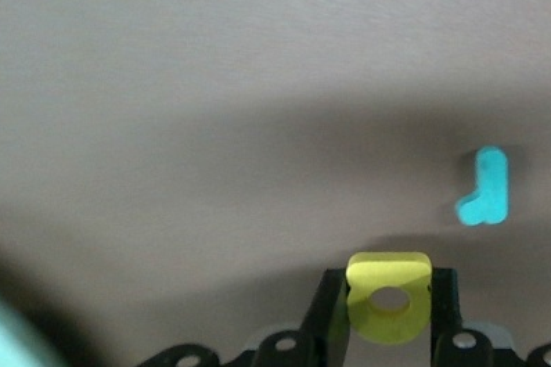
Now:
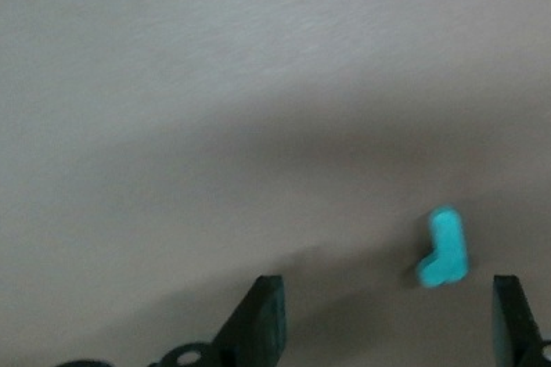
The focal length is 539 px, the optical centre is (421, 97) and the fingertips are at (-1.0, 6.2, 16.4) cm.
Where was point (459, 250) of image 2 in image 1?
[501, 193]
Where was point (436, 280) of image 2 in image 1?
[475, 219]
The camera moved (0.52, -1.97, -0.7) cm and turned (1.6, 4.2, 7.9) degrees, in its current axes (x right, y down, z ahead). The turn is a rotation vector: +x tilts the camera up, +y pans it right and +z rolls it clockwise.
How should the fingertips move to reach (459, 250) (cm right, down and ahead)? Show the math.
In image 1: (501, 193)
Lens distortion: small
With the camera's turn undone = (501, 193) rotated by (-1.6, -4.2, -7.9) degrees = (475, 198)
Disparity in y = 198 - 250 = -52 px
Pixels from centre = 198 - 97 = 101 px
Depth = (focal length * move down - pixels from centre * move ahead) / disparity = (539 * (-1.97) - 101 * (-0.7)) / (-52) = (-1061.83 - (-70.7)) / (-52) = -991.13 / (-52) = 19.1 cm
Right of the camera = (x - centre x) * depth / focal length = (459 - 421) * 19.1 / 539 = 1.3 cm
Down from the camera = (y - centre y) * depth / focal length = (250 - 97) * 19.1 / 539 = 5.4 cm
Offset = (right, down, depth) - fingertips = (1.3, 5.4, 19.1) - (-1.0, 6.2, 16.4) = (2.3, -0.8, 2.7) cm
Is that point where the fingertips would close? no
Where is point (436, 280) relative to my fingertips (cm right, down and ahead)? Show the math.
In image 1: (475, 219)
Lens distortion: small
With the camera's turn undone = (475, 219) rotated by (-1.6, -4.2, -7.9) degrees = (453, 228)
Disparity in y = 228 - 280 = -52 px
Pixels from centre = 228 - 97 = 131 px
Depth = (focal length * move down - pixels from centre * move ahead) / disparity = (539 * (-1.97) - 131 * (-0.7)) / (-52) = (-1061.83 - (-91.7)) / (-52) = -970.13 / (-52) = 18.7 cm
Right of the camera = (x - centre x) * depth / focal length = (436 - 421) * 18.7 / 539 = 0.5 cm
Down from the camera = (y - centre y) * depth / focal length = (280 - 97) * 18.7 / 539 = 6.3 cm
Offset = (right, down, depth) - fingertips = (0.5, 6.3, 18.7) - (-1.0, 6.2, 16.4) = (1.5, 0.1, 2.3) cm
Is that point where the fingertips would close? no
